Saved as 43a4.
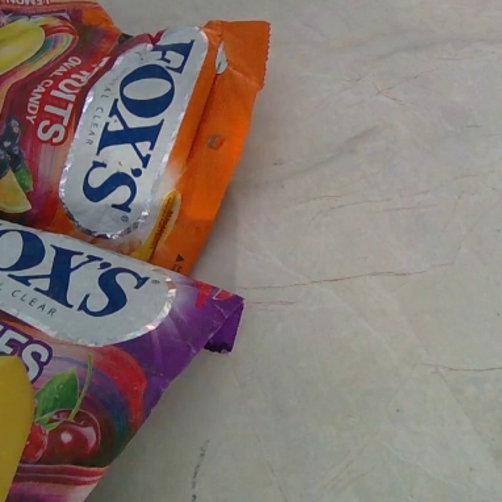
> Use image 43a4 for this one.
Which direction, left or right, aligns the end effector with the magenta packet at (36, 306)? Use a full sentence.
Compared with the jaws, the magenta packet at (36, 306) is off to the left.
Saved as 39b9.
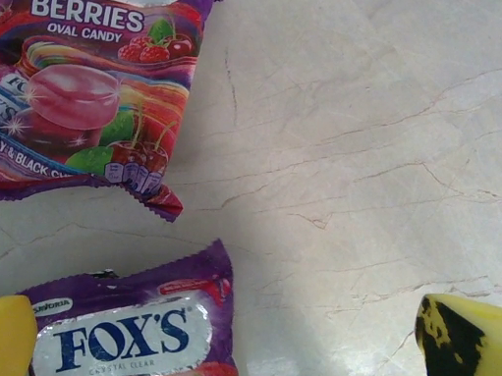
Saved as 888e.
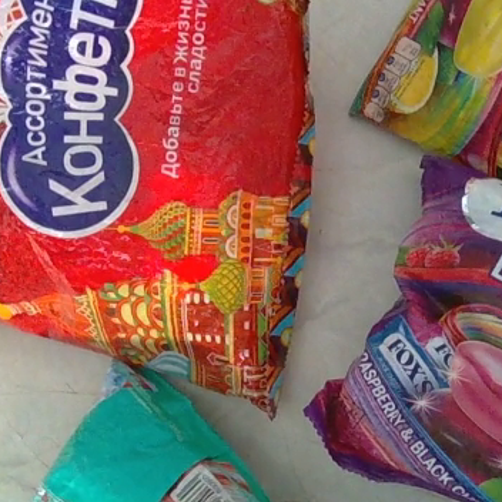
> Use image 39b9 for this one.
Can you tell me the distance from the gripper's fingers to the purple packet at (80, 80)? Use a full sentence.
The Euclidean distance from the gripper fingertips to the purple packet at (80, 80) is 13.4 centimeters.
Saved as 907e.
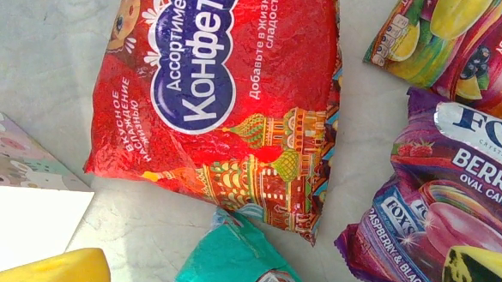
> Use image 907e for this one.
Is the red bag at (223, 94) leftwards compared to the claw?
yes
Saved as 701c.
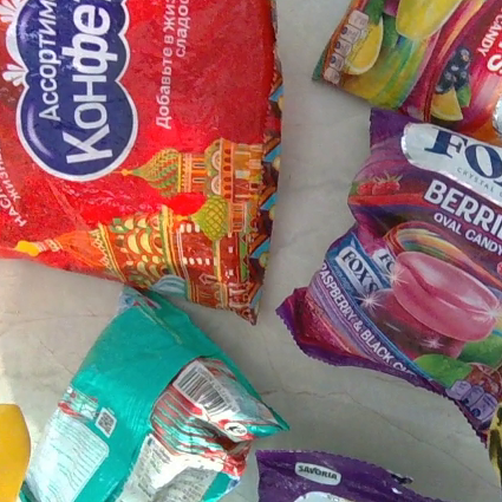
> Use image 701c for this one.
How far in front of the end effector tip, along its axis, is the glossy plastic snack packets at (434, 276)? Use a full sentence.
Depth-wise, along the approach, the glossy plastic snack packets at (434, 276) lies in front of the fingers by 12.1 centimeters.
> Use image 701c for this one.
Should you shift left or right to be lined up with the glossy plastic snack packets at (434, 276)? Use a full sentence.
Measured against the claw, the glossy plastic snack packets at (434, 276) lies right.
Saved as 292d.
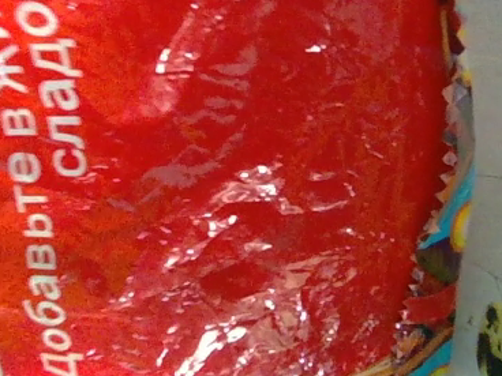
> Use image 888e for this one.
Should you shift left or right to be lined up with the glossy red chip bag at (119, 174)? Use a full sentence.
To grasp the glossy red chip bag at (119, 174), the jaws have to slide left.
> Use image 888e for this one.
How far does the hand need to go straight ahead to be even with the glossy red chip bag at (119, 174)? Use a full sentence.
Depth-wise, along the approach, the glossy red chip bag at (119, 174) lies in front of the fingers by 16.2 centimeters.
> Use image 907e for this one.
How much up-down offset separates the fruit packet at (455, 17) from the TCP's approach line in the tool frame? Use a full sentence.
The TCP, moving up or down in the tool frame to center on the fruit packet at (455, 17), needs to go 4.6 centimeters up.
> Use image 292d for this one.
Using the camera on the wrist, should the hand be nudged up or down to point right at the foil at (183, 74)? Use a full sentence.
In the wrist camera image, pointing straight at the foil at (183, 74) requires the gripper to move up.
